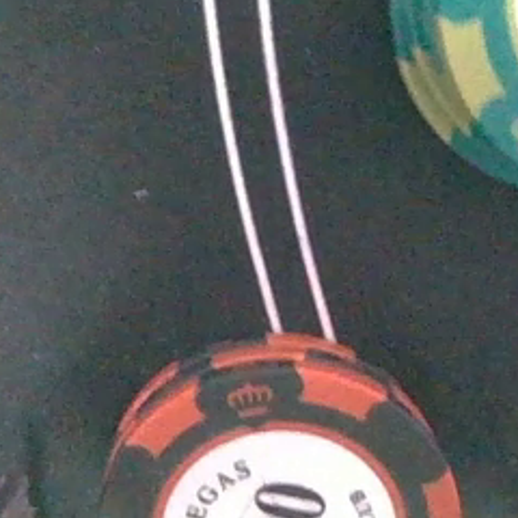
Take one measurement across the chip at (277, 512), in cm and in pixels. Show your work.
Real size ≈ 3.9 cm
Edges: (102, 512), (460, 512)
Size in pixels = 460 - 102 = 358 px
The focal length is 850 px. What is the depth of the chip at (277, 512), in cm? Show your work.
Depth = focal length · real size / size in pixels = 850 · 3.9 / 358 = 9.3 cm
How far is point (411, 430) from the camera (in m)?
0.09
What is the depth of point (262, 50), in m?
0.09
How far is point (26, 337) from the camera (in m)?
0.10
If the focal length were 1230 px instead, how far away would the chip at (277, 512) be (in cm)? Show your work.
Depth = focal length · real size / size in pixels = 1230 · 3.9 / 358 = 13.4 cm
